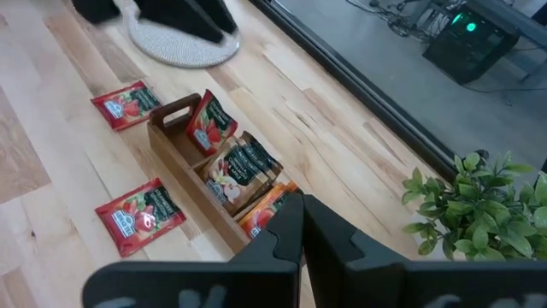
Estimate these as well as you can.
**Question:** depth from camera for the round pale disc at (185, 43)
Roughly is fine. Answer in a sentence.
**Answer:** Along the camera's viewing axis, the round pale disc at (185, 43) is 49 cm out.

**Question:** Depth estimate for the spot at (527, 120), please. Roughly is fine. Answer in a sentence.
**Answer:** From the lens, the spot at (527, 120) is about 239 cm away.

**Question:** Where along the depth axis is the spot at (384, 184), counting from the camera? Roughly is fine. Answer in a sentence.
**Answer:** Measured from the camera, the spot at (384, 184) is 44 cm away.

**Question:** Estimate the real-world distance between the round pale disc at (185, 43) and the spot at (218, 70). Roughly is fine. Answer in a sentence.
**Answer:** The distance of the round pale disc at (185, 43) from the spot at (218, 70) is about 8 cm.

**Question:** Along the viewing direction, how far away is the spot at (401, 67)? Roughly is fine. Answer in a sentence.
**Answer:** Measured from the camera, the spot at (401, 67) is 235 cm away.

